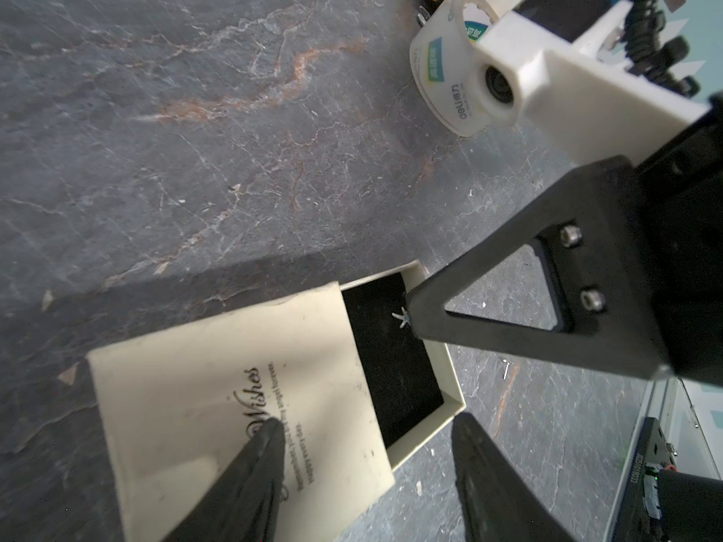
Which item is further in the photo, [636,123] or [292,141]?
[292,141]

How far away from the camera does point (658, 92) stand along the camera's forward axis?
10.1cm

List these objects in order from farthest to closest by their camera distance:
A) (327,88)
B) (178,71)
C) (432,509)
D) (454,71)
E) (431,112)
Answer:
(431,112) → (454,71) → (327,88) → (432,509) → (178,71)

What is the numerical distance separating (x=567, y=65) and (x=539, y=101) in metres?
0.018

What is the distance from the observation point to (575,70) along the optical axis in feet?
0.375

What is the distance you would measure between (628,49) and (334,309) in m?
0.163

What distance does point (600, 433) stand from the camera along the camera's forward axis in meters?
0.305

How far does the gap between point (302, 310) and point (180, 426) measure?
0.159 feet

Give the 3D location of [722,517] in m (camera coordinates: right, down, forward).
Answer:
(0.319, 0.204, 0.267)

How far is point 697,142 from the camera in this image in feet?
0.272

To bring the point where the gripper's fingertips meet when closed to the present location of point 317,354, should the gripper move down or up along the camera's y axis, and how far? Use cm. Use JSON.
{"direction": "up", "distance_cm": 1.9}

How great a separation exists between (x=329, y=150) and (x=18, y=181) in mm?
134

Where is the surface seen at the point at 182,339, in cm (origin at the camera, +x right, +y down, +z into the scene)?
(-5.3, 1.9, 9.2)

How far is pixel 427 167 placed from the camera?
0.789 ft

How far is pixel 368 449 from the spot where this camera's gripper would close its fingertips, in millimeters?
27

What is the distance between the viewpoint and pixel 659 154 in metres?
0.100

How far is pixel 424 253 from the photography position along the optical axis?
21.6 cm

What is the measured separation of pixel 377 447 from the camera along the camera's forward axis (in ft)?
0.394

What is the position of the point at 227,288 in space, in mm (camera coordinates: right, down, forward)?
(-59, 7, 136)

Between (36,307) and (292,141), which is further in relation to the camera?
(292,141)

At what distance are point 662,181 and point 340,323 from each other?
4.70 inches

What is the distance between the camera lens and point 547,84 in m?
0.125

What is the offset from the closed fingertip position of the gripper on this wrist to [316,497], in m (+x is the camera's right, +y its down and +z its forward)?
(-0.017, 0.023, 0.007)

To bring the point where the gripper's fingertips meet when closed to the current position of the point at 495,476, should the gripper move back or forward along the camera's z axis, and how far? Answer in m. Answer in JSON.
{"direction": "back", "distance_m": 0.028}

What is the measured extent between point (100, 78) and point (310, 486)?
170 mm

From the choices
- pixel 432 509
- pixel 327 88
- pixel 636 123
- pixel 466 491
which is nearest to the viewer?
pixel 466 491

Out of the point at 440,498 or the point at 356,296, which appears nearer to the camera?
the point at 356,296
